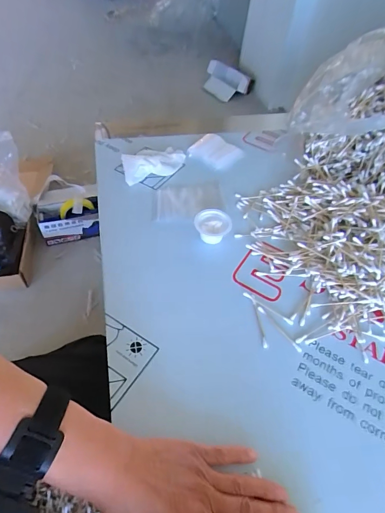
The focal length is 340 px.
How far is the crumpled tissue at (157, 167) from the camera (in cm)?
59.0
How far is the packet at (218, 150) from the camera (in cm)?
63.4
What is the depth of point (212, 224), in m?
0.489
